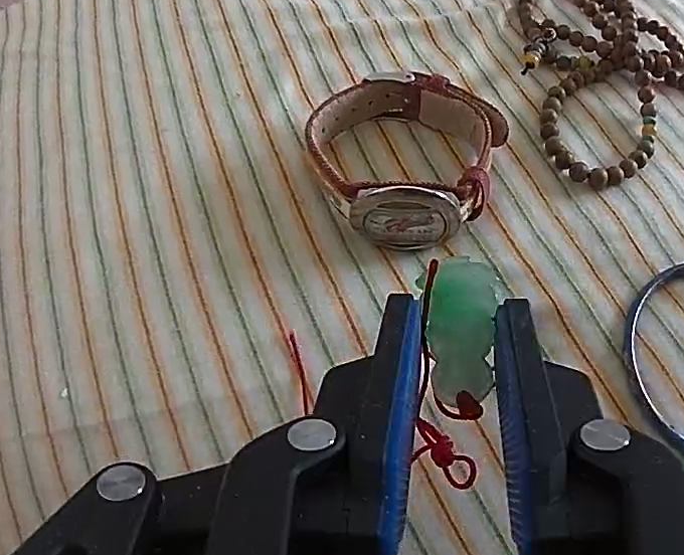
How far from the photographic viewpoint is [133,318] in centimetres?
18.0

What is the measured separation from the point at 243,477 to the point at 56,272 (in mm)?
138

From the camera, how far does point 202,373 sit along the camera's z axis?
171 millimetres

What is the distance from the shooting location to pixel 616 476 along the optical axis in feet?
0.231

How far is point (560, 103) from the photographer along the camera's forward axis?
210mm

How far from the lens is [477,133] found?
0.191m

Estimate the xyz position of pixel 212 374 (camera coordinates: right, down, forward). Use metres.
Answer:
(-0.036, 0.028, 0.171)

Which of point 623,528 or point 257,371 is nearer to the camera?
point 623,528

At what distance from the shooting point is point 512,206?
0.193 m

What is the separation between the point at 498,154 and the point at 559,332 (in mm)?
67

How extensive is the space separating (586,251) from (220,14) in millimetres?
177

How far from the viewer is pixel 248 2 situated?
0.247 meters

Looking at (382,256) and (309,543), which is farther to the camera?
(382,256)

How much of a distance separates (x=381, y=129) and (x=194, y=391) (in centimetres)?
10.8

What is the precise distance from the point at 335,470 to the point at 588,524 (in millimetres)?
33

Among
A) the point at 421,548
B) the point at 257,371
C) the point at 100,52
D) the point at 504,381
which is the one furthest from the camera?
the point at 100,52

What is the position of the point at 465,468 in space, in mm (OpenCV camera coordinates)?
(30, 51, 155)

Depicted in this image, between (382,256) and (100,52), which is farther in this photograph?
(100,52)

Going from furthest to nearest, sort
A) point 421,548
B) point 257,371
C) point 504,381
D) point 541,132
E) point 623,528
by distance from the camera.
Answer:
point 541,132 > point 257,371 > point 421,548 > point 504,381 > point 623,528

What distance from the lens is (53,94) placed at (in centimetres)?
22.6

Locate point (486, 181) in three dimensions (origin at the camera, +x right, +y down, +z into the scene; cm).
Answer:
(4.2, -2.8, 17.7)

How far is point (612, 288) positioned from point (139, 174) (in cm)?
16.0

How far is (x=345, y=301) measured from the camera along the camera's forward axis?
18.1cm
